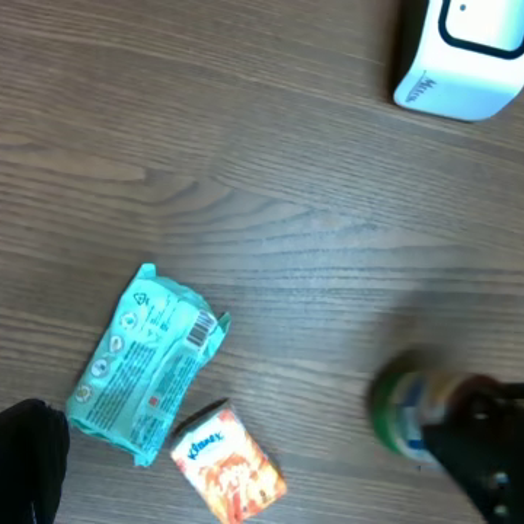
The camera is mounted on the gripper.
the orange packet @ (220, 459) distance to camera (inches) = 12.9
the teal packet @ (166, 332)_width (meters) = 0.068
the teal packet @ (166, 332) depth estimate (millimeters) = 335
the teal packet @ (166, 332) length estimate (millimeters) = 116
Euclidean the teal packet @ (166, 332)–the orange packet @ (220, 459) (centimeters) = 9.6
